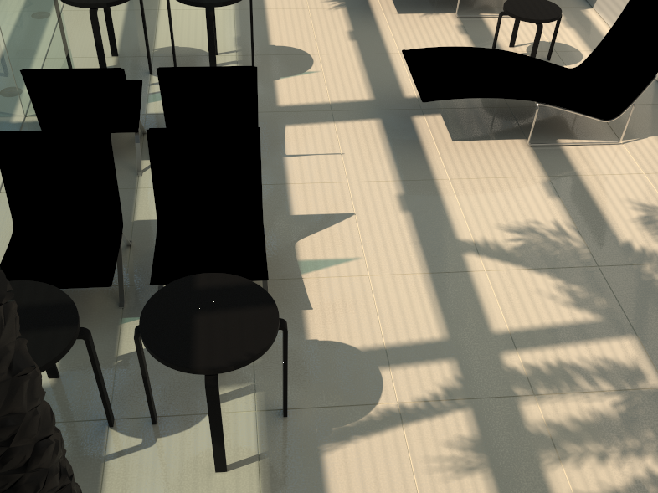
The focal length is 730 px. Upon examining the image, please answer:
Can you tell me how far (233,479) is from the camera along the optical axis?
3.70m

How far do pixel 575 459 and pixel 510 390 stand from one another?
0.56 meters

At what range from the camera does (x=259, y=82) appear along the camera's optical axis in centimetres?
717

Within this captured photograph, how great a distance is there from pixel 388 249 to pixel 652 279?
1848 mm

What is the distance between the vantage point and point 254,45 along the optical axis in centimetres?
779

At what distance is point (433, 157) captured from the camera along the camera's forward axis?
20.5ft

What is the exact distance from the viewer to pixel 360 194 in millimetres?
5798

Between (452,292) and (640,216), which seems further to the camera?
(640,216)

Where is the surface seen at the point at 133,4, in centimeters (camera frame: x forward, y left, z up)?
(847, 215, 262)

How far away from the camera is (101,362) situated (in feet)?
14.1

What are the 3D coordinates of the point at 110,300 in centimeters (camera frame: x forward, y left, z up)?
(474, 143, -35)

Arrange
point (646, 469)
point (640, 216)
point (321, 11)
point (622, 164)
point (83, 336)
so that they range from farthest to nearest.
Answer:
point (321, 11) > point (622, 164) > point (640, 216) > point (646, 469) > point (83, 336)

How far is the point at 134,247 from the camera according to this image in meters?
5.18

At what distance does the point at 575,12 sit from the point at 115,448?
7.35 meters

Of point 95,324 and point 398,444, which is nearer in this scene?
point 398,444

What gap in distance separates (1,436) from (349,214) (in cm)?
448

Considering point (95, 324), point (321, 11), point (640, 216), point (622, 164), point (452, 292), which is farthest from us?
point (321, 11)

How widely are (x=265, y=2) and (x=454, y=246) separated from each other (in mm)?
4565

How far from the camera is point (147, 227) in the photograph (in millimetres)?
5362

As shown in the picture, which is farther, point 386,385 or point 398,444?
point 386,385

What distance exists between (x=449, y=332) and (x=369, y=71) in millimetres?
3599

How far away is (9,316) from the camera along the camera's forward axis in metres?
1.16

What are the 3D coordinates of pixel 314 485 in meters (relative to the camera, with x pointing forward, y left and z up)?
(3.69, 0.08, -1.25)
